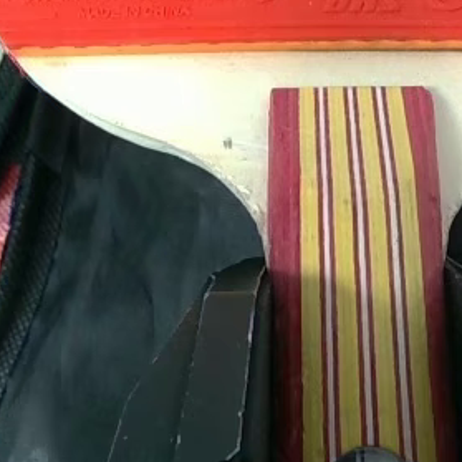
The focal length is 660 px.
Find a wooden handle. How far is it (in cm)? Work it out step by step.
Position in the image: (356, 222)
Edge pixels: (280, 348), (446, 342)
Size in the image = sqrt((446 - 280)^2 + (348 - 342)^2) = 166 px
True size ≈ 2.1 cm
Distance from the camera = focal length * true size / size in the image = 660 * 2.1 / 166 = 8.3 cm
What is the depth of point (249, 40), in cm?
10.6
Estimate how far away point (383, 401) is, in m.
0.078
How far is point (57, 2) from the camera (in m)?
0.110
